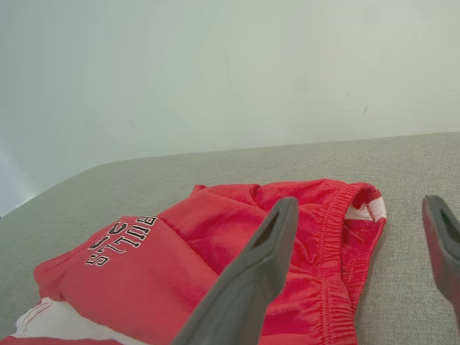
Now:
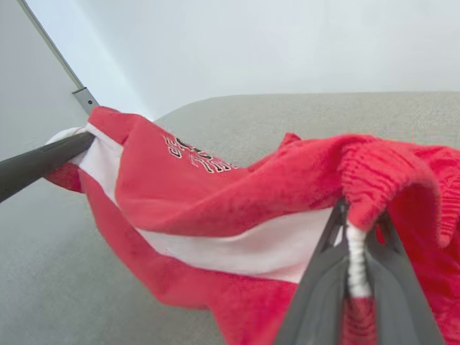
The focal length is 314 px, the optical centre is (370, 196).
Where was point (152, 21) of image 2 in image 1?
[40, 91]
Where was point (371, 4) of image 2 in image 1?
[268, 72]
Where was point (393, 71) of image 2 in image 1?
[295, 127]
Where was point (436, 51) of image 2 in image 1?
[329, 109]
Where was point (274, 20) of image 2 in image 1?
[176, 87]
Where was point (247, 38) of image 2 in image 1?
[148, 103]
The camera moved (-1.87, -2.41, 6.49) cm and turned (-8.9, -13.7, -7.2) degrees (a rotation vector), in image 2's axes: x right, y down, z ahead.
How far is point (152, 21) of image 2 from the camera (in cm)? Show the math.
Match in image 1: (40, 91)
Lens distortion: too large to triangulate
Depth ≈ 80.5 cm
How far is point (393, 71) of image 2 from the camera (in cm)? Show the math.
Match in image 1: (295, 127)
Lens distortion: small
Without the rotation = (295, 127) rotated by (8.9, 13.7, 7.2) degrees = (382, 72)
Shift in x = 382 - 393 = -11 px
Pixels from centre = 382 - 370 = 12 px
Depth = (focal length * move right - pixels from centre * move ahead) / shift = (314 * (-1.87) - 12 * 6.49) / (-11) = (-587.18 - 77.88) / (-11) = -665.06 / (-11) = 60.5 cm
